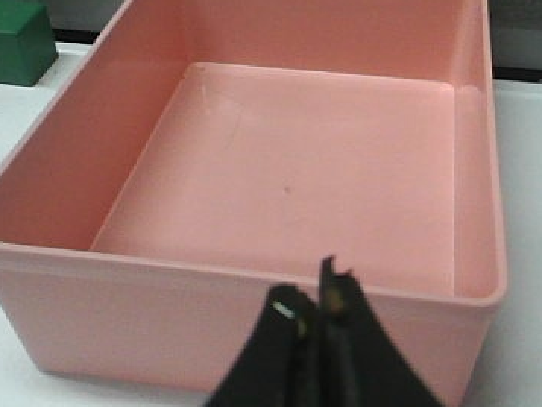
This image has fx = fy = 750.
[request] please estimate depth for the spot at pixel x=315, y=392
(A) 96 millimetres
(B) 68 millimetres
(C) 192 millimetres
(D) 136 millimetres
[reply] (A) 96 millimetres
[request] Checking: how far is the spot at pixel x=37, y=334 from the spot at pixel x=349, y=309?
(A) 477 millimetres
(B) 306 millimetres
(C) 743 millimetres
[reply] (B) 306 millimetres
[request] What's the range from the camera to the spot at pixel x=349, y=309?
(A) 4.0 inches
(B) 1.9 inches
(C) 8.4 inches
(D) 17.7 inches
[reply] (A) 4.0 inches
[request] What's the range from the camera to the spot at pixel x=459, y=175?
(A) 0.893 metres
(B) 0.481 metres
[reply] (B) 0.481 metres
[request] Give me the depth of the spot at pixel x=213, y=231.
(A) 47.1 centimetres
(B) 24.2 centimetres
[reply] (A) 47.1 centimetres
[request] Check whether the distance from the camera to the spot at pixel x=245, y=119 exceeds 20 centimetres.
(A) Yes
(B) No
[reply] (A) Yes
